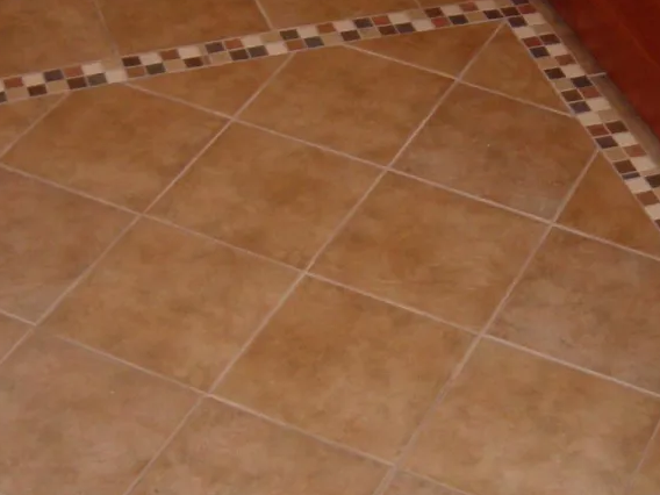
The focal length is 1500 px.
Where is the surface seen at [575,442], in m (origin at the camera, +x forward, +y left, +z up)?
(2.52, -0.41, -0.33)

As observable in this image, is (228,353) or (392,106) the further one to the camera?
(392,106)

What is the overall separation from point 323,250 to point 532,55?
0.81 metres

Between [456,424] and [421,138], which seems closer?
[456,424]

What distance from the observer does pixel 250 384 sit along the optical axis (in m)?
2.61

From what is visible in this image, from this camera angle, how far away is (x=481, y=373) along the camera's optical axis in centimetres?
263

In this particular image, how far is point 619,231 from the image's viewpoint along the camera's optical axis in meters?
2.92

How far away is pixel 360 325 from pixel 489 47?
940mm

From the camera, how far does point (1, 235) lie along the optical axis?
9.50 feet

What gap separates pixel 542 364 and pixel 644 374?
18 cm

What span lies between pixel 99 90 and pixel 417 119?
27.2 inches

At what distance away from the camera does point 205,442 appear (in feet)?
8.24

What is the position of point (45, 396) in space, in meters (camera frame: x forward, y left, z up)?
(2.59, 0.49, -0.26)

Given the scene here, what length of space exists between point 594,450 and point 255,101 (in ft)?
3.73

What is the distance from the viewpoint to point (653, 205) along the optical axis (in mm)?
2980

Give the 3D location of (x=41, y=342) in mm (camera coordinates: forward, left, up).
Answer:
(2686, 515, -169)

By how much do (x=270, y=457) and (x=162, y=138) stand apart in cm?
88

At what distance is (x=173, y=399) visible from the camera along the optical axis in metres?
2.58

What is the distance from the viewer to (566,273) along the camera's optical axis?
9.27 ft

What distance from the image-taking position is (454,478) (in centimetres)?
246

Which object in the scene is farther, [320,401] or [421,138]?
[421,138]
